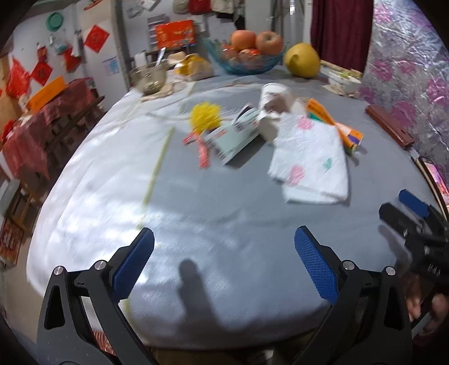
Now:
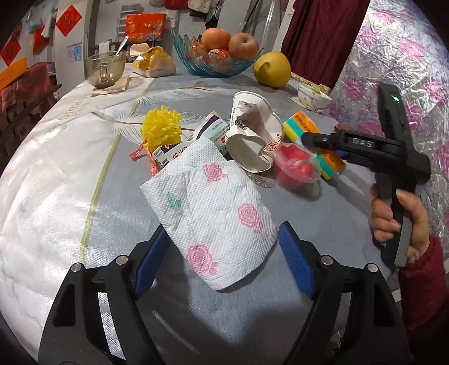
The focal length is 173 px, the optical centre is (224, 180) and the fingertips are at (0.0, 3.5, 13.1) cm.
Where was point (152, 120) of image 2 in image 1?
[197, 112]
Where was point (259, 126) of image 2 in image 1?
[285, 111]
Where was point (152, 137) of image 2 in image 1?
[198, 124]
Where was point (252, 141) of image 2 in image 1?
[278, 122]
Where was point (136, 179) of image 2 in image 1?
[189, 156]
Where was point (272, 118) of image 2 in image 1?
[296, 103]
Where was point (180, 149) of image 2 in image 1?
[221, 130]
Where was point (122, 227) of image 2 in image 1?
[177, 189]
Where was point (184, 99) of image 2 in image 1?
[224, 96]
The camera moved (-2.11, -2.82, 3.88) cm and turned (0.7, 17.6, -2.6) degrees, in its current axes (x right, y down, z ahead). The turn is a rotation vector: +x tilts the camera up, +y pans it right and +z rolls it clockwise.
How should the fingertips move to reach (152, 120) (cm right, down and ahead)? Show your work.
Same point in image 1: (197, 112)
Lens distortion: noticeable, but triangulation still works here
Corrected for the turn = (197, 112) rotated by (-0.7, -17.6, 2.6) degrees = (142, 105)
Shift in y = 105 − 120 = -15 px
Pixels from centre = 105 − 180 = -75 px
Depth = (focal length × move down − pixels from centre × move ahead) / shift = (173 × (-2.82) − (-75) × 3.88) / (-15) = (-487.86 − (-291)) / (-15) = -196.86 / (-15) = 13.1 cm
Right of the camera ≈ -6.1 cm
Down from the camera ≈ -5.2 cm
From the fingertips = (right, down, depth) − fingertips = (-6.1, -5.2, 13.1) − (0.0, 3.5, 13.1) = (-6.1, -8.7, 0.0) cm
Is that point where the fingertips would close? no
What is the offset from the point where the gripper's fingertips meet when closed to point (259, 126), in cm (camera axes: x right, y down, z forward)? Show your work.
Same point in image 1: (285, 111)
Lens distortion: too large to triangulate
Estimated depth ≈ 19.3 cm
Right of the camera ≈ 4.0 cm
Down from the camera ≈ -6.3 cm
From the fingertips = (right, down, depth) − fingertips = (4.0, -6.3, 19.3) − (0.0, 3.5, 13.1) = (4.0, -9.8, 6.2) cm
Is that point where the fingertips would close? no
